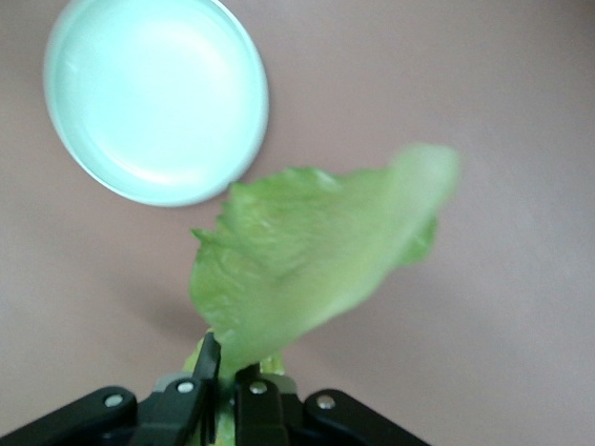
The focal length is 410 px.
### Work out which of the green lettuce leaf near x=306, y=240 and the mint green plate is closer to the camera.
the green lettuce leaf

### Could you work out the distance between the green lettuce leaf near x=306, y=240 and the mint green plate near x=157, y=86? (in centimetres) Round it.
29 centimeters

### Width of the mint green plate please. (in centimetres) Round it.
21 centimeters

